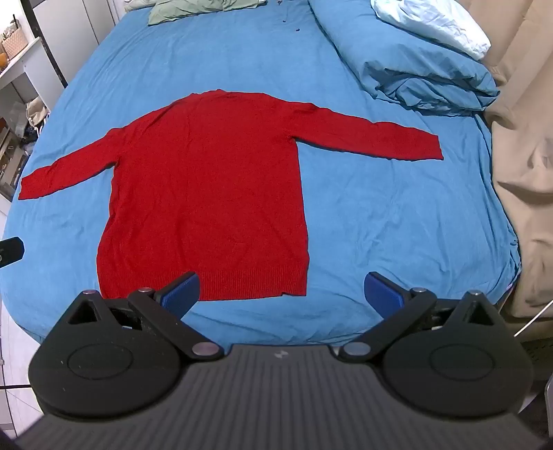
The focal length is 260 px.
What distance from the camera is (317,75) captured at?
2.622 feet

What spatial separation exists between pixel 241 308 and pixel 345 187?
0.352 meters

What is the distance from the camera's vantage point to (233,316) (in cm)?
44.4

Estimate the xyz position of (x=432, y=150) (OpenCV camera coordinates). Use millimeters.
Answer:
(445, -228, 650)

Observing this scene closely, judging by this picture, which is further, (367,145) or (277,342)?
(367,145)

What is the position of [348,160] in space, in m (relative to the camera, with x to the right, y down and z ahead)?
(0.166, -0.167, 0.615)

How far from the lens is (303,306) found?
46.1 centimetres

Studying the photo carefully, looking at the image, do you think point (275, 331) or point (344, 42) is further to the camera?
point (344, 42)

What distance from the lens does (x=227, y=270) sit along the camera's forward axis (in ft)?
1.570

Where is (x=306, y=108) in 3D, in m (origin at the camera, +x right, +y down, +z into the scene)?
(0.069, -0.346, 0.692)

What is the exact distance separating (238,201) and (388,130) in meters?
0.478

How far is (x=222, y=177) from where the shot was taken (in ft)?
1.916

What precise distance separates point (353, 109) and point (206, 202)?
1.684ft

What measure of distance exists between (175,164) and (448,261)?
72.0cm

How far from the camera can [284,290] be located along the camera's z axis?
18.47 inches

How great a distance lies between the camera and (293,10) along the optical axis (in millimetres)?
1050

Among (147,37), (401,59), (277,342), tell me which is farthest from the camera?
(147,37)

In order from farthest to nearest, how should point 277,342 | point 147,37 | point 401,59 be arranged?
point 147,37 > point 401,59 > point 277,342

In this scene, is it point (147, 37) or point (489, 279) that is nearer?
point (489, 279)

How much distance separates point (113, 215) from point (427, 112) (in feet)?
3.270

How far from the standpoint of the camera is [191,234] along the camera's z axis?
1.669ft

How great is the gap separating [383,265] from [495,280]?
0.422 meters

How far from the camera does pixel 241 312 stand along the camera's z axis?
1.471 ft
